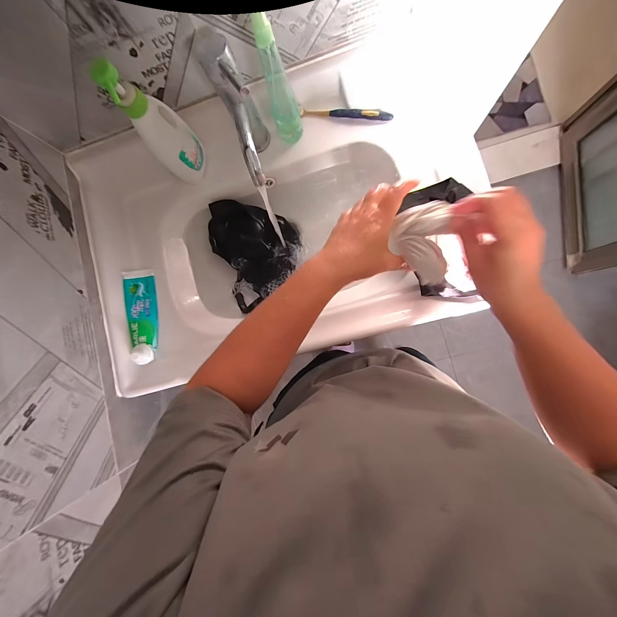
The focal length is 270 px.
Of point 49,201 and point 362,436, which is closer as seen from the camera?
point 362,436

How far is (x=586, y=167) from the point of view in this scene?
108.4cm

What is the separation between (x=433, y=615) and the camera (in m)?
0.12

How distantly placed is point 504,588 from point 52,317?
22.72 inches

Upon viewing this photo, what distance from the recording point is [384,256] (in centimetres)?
32.2

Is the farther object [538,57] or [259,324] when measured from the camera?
[538,57]

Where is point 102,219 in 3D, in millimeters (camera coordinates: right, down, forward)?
(-402, -172, 532)

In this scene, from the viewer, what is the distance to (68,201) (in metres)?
0.50

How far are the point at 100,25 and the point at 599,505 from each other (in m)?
0.67

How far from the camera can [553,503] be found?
0.16 meters

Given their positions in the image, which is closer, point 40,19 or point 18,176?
point 40,19

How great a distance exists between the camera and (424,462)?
0.18 m

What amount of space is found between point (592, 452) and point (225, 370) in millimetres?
368

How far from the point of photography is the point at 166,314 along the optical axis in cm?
53.2

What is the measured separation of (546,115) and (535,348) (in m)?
1.52

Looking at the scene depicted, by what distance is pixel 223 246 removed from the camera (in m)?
0.56

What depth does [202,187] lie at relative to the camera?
21.26 inches

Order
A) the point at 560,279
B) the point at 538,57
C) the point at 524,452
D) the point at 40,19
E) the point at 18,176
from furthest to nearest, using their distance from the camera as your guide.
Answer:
1. the point at 538,57
2. the point at 560,279
3. the point at 18,176
4. the point at 40,19
5. the point at 524,452

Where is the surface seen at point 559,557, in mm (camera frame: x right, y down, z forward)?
(127, 125, 138)

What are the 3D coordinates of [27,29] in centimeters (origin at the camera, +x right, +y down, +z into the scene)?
(-34.4, -34.3, 33.5)

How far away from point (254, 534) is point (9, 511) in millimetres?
383

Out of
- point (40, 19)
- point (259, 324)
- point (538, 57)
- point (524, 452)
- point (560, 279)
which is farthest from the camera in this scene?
point (538, 57)

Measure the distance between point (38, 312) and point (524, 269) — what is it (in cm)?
61.8
